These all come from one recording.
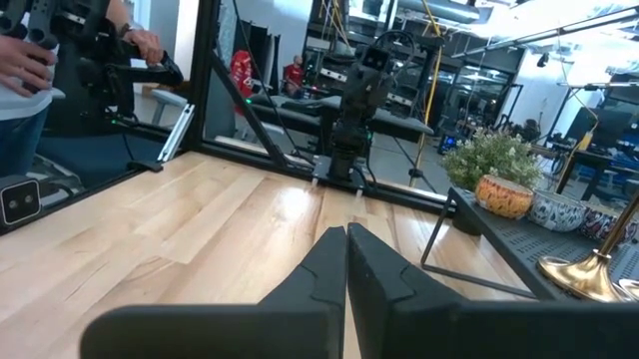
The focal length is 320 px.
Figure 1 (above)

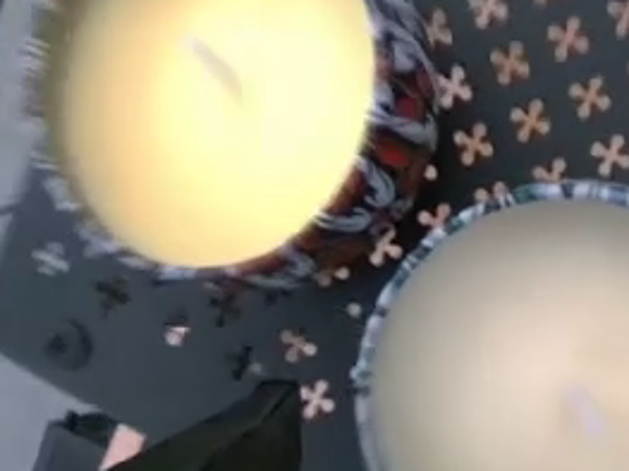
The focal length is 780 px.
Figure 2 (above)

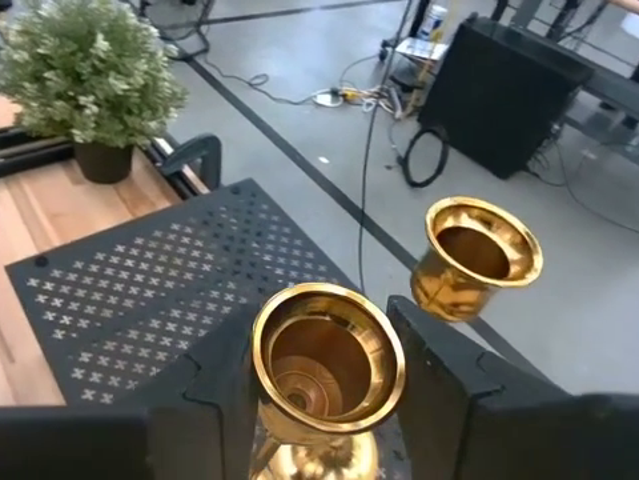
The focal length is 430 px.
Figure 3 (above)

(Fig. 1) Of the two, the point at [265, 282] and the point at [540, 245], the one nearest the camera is the point at [540, 245].
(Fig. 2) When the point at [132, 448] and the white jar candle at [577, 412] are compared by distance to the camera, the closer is the white jar candle at [577, 412].
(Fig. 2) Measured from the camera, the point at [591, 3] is 0.13m away.
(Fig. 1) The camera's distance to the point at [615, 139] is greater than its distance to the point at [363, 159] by 3.17m.
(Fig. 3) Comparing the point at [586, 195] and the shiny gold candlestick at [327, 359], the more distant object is the point at [586, 195].
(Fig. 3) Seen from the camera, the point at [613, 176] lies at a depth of 2.60m.
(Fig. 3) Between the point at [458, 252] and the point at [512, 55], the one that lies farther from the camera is the point at [512, 55].
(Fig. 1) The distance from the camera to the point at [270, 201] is 0.61m.
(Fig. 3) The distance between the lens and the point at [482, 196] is 2.19m.
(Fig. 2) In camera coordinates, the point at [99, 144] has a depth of 0.13m.
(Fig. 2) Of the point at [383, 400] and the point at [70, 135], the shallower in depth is the point at [383, 400].
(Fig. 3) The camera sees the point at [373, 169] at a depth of 2.13m.
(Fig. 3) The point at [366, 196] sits 1.99m from the camera.
